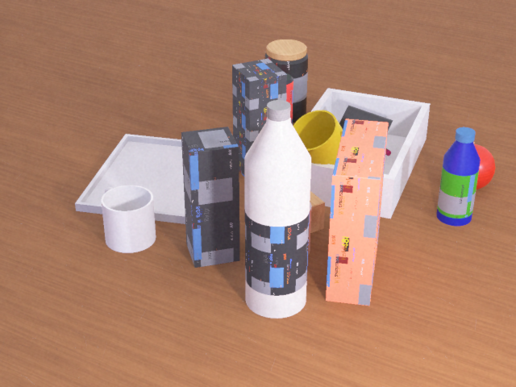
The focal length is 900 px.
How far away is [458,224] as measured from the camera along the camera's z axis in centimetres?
146.4

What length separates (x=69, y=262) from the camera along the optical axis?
1.377 m

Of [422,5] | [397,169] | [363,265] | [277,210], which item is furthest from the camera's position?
[422,5]

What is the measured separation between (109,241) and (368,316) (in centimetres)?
42.5

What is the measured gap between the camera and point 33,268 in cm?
136.4

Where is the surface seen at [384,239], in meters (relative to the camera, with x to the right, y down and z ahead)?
(0.202, 0.074, 1.431)

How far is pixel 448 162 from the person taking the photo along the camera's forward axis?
55.87 inches

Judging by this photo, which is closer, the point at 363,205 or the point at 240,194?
the point at 363,205

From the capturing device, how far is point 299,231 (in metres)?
1.200

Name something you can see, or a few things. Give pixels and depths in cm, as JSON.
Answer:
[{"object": "mug", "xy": [128, 224], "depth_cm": 137.2}, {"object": "bottle", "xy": [276, 217], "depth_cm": 117.5}]

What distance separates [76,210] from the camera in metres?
1.501

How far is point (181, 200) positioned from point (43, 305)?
1.089ft

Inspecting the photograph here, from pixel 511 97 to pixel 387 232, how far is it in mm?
605

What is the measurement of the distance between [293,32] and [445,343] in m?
1.161

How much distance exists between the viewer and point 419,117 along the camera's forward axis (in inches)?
64.43

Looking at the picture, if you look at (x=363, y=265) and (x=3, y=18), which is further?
(x=3, y=18)

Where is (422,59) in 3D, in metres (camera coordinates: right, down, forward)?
(0.377, -0.308, 2.057)

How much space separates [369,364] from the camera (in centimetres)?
118.2
